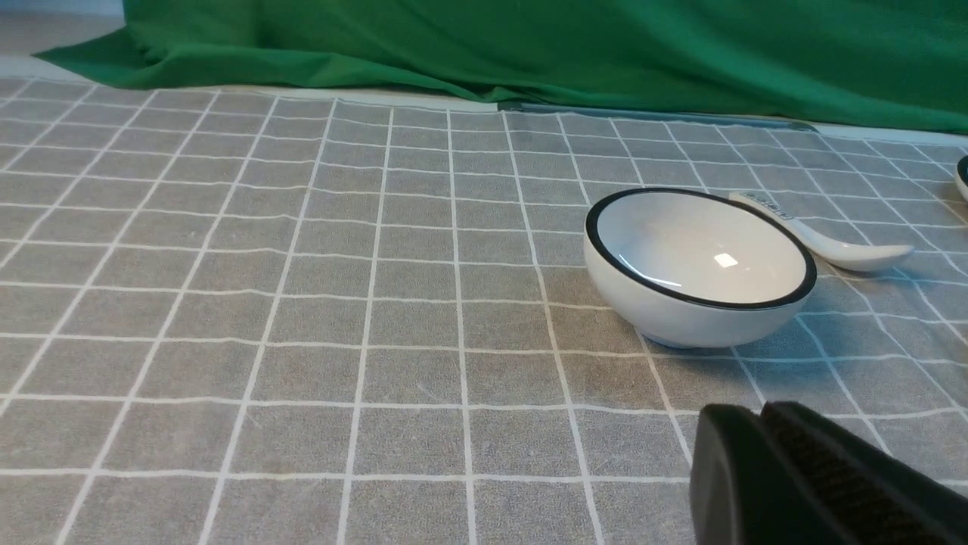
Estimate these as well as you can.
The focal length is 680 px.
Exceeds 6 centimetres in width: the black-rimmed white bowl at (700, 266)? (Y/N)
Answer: Y.
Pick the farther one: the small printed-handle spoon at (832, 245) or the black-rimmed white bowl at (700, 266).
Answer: The small printed-handle spoon.
